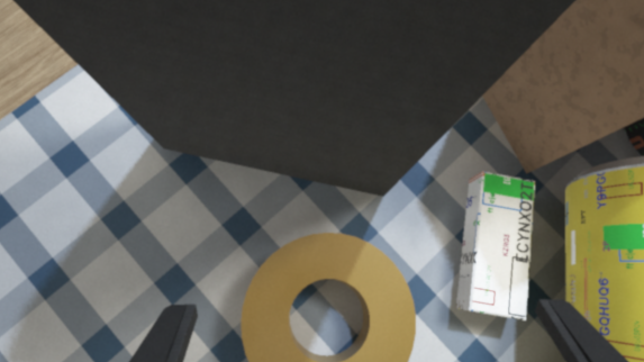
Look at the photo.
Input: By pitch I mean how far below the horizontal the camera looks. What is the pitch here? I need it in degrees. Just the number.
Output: 77
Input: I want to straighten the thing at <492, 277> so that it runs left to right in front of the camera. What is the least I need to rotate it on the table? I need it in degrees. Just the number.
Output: 80
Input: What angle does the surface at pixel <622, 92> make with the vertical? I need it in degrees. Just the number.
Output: 0
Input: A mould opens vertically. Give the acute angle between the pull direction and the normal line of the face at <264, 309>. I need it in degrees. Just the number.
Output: 0
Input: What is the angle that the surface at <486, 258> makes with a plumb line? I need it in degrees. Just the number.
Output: 90
